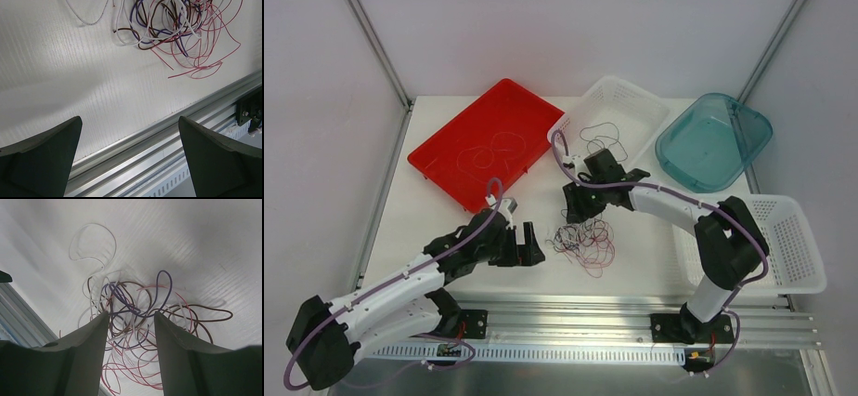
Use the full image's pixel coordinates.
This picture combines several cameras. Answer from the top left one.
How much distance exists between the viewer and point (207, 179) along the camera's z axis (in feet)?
0.305

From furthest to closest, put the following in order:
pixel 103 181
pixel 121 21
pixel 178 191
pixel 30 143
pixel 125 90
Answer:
1. pixel 178 191
2. pixel 103 181
3. pixel 125 90
4. pixel 121 21
5. pixel 30 143

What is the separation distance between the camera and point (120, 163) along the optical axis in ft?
0.812

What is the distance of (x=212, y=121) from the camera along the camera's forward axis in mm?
351

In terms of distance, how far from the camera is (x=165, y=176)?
1.025ft

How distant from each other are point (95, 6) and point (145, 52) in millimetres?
82

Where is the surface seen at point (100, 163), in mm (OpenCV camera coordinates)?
(-45, 93, 234)

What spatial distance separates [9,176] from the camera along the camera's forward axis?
61mm

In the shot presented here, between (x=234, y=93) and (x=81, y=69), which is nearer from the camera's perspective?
(x=81, y=69)

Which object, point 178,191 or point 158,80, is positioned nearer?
point 158,80

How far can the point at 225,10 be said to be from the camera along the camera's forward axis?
0.921 feet

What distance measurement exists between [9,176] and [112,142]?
0.573 feet

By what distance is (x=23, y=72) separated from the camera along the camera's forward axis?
156mm

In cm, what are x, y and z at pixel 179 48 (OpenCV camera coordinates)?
(7.1, -7.4, 24.8)

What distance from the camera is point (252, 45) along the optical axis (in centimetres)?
35.8

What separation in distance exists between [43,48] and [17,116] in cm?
7.3

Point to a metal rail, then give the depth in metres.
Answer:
(166, 139), 0.288 metres

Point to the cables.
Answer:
[176,34]

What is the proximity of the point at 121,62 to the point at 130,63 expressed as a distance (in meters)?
0.014
